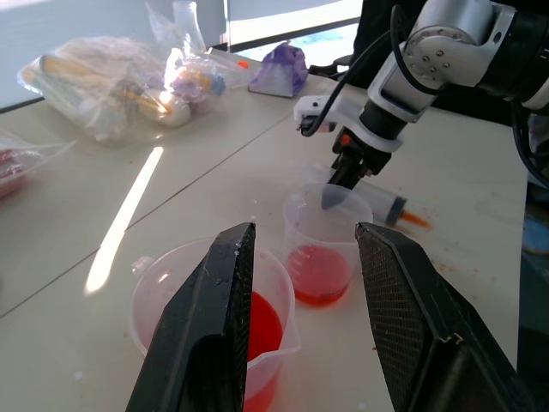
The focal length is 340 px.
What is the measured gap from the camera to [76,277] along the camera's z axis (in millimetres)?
323

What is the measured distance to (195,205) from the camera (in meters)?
0.411

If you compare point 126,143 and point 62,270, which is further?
point 126,143

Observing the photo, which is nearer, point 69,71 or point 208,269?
point 208,269

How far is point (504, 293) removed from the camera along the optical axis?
330 mm

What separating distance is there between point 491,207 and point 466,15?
0.277 m

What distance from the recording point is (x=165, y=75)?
0.532 m

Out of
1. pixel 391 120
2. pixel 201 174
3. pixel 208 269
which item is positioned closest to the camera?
pixel 208 269

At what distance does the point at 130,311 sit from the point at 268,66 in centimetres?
55.6

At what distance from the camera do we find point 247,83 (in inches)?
26.41

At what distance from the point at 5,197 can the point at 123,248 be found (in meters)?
0.182

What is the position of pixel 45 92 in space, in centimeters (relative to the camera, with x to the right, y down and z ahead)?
(-36.0, -18.4, 52.3)

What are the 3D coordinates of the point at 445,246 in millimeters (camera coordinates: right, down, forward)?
(192, 43, 374)

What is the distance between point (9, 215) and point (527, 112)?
0.531m

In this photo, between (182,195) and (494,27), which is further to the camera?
(182,195)

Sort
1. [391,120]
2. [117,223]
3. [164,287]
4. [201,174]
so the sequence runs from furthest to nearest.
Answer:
[201,174], [117,223], [391,120], [164,287]

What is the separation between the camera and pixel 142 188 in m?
0.431

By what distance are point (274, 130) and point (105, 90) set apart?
26.2 cm

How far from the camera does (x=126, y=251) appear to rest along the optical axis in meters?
0.353

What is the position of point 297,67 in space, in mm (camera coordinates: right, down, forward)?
(47, -285, 677)

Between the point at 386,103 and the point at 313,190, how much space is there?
0.339 ft

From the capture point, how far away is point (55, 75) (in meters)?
0.528

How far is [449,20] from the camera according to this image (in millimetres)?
246
